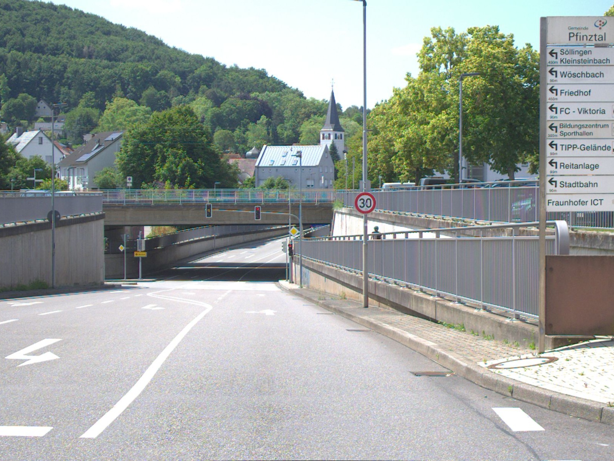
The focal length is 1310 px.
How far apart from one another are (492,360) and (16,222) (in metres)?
37.0

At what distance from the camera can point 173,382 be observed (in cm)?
1372

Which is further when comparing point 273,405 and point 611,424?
point 273,405

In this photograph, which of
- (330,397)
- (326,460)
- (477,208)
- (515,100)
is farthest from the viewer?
(515,100)

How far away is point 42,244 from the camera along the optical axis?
5539 cm

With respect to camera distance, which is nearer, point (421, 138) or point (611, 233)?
point (611, 233)

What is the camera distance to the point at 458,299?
2453cm

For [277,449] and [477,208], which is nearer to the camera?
[277,449]

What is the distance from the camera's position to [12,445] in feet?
30.6

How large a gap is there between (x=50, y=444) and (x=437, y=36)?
57569 mm

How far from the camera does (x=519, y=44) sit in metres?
48.6

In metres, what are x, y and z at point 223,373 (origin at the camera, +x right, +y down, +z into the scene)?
(-0.93, 1.60, 14.81)

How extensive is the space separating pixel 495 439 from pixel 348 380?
427cm

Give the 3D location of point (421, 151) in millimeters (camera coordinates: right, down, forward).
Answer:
(5630, -3837, 64612)

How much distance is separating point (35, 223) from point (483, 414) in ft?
146

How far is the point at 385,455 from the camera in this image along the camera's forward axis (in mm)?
9051

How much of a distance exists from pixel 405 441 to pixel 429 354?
8.32 metres

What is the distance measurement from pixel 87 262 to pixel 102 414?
5918 centimetres

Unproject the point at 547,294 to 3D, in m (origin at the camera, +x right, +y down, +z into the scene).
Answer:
(2.98, 0.78, 16.29)

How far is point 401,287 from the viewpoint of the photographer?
103 ft

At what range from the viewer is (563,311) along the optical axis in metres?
14.6

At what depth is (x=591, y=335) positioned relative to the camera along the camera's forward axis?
14.6m

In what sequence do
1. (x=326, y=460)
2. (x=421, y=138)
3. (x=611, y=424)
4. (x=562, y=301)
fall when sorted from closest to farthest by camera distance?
(x=326, y=460) < (x=611, y=424) < (x=562, y=301) < (x=421, y=138)
